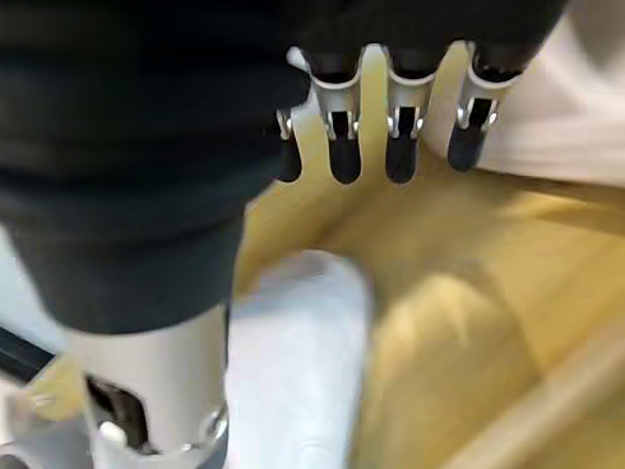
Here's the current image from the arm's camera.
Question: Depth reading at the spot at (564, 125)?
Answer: Around 156 mm.

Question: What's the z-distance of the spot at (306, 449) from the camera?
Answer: Around 142 mm.

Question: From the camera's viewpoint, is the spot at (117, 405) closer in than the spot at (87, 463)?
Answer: Yes.

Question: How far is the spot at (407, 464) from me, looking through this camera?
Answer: Around 124 mm.

